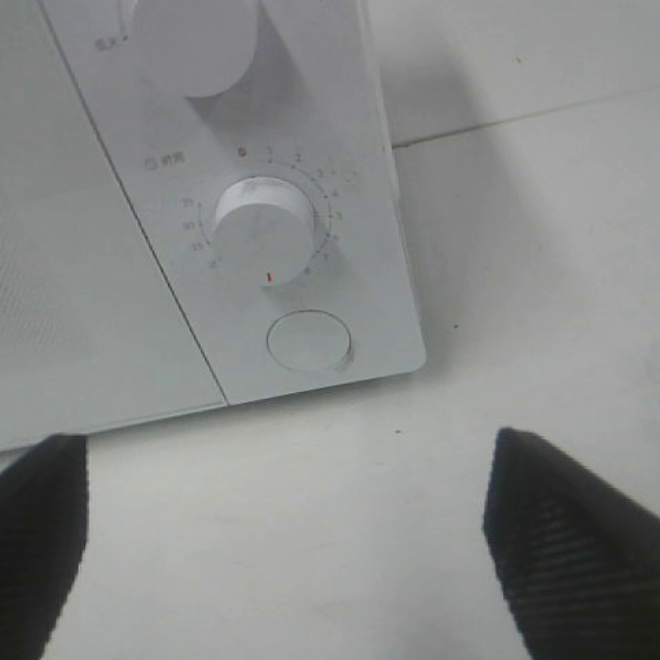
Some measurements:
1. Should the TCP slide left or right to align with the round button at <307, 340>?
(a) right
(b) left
(a) right
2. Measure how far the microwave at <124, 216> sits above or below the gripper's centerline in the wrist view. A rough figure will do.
up: 1 centimeter
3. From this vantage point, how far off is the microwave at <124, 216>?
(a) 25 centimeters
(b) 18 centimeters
(a) 25 centimeters
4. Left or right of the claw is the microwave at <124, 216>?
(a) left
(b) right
(a) left
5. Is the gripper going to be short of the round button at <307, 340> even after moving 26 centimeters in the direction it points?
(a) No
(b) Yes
(a) No
